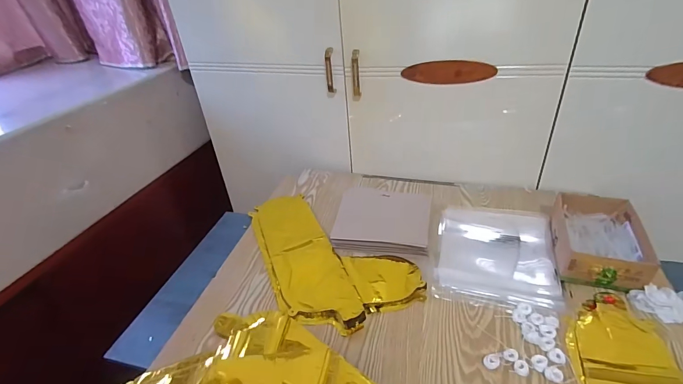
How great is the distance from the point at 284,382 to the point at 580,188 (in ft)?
3.199

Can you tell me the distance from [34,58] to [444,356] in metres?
1.803

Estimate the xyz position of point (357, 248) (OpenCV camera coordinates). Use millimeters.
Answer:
(33, 115, 740)

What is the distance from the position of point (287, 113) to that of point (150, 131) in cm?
44.4

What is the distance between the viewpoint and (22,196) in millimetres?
856

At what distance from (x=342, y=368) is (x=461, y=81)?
62.2 centimetres

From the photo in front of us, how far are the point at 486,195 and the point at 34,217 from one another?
1.117 meters

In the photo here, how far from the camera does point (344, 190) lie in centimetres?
89.2

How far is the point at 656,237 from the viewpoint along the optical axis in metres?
1.011

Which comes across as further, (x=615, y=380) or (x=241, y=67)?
(x=241, y=67)

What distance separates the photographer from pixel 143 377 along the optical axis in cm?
54.9

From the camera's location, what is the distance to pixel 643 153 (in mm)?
985

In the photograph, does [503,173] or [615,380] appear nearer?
[615,380]

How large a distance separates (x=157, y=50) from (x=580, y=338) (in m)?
1.388

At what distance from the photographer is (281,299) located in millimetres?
643

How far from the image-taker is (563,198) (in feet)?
2.422

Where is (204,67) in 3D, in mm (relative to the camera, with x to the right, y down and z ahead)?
(-399, -364, 1048)

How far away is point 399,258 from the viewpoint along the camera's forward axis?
714mm

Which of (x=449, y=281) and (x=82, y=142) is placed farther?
(x=82, y=142)

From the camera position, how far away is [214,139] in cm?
116.0

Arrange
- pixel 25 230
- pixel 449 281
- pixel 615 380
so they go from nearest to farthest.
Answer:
pixel 615 380
pixel 449 281
pixel 25 230

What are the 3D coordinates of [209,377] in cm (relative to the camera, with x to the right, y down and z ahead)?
(-16.8, 23.6, 45.8)

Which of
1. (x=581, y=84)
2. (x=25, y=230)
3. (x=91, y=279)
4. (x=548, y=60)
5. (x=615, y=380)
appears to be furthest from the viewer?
(x=91, y=279)
